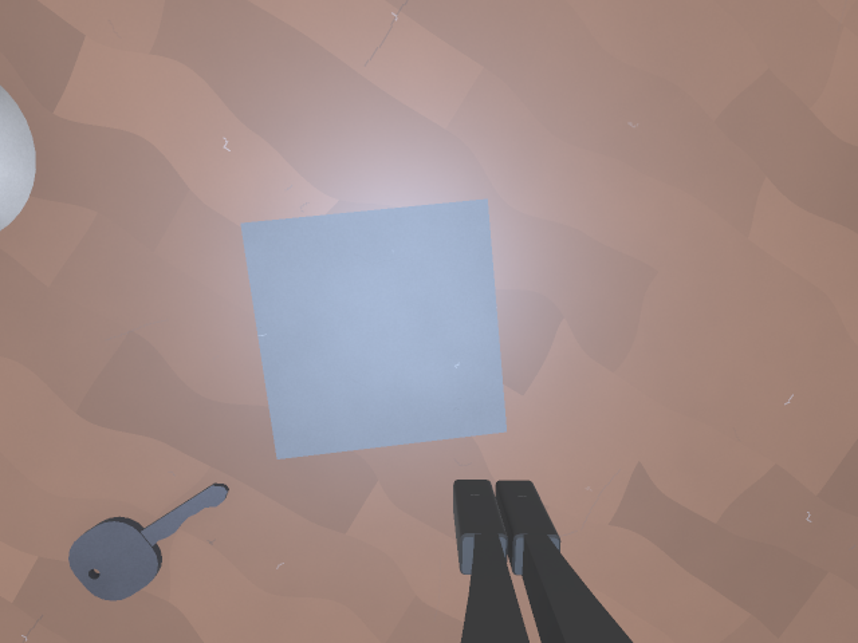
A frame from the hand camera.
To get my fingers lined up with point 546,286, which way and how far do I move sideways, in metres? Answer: Around 0.024 m to the right.
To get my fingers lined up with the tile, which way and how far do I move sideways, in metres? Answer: Around 0.035 m to the left.
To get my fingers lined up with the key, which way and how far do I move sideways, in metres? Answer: Around 0.122 m to the left.
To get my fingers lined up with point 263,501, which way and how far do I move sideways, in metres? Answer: Around 0.077 m to the left.
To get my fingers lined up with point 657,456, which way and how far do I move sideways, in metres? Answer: Around 0.069 m to the right.
